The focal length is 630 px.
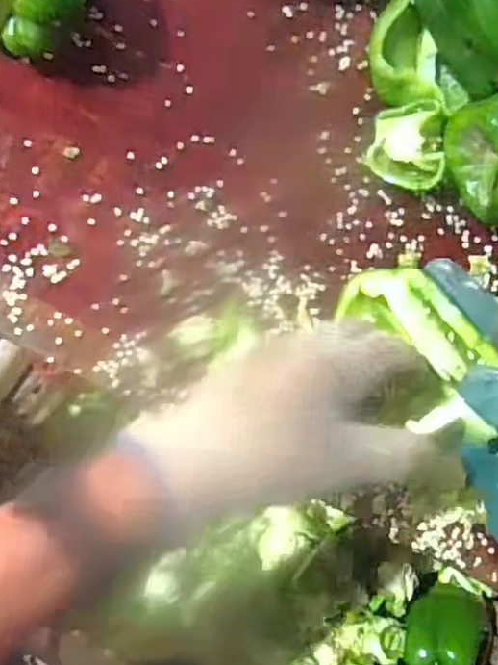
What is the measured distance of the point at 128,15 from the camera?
472 millimetres

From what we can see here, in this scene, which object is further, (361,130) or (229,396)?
(361,130)

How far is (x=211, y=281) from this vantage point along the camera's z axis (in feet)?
1.41

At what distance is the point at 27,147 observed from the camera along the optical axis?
17.39 inches

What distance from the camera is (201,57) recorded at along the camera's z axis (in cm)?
46.8

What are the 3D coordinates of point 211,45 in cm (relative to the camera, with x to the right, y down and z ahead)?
(-2.5, -19.3, 47.1)

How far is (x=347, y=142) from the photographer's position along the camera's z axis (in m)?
0.46

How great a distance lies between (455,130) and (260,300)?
17.2 centimetres

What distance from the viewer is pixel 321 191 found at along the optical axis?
45.1cm

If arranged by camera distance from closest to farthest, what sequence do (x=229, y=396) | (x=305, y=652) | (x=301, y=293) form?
(x=229, y=396) < (x=301, y=293) < (x=305, y=652)

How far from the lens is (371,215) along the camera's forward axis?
0.45m

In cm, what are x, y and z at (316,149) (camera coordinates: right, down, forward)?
(4.8, -12.3, 45.8)

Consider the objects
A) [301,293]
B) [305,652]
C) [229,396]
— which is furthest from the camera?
[305,652]

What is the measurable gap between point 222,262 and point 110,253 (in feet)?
0.24

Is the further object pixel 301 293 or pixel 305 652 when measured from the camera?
pixel 305 652

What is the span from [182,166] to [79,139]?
69mm

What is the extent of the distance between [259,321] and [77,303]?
0.12 metres

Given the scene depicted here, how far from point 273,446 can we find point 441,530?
0.18m

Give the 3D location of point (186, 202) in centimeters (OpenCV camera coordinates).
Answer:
(-4.1, -8.4, 44.3)

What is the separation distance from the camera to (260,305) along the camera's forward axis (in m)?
0.43

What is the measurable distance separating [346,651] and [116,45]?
49.5 centimetres

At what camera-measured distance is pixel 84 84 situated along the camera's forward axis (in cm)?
45.5
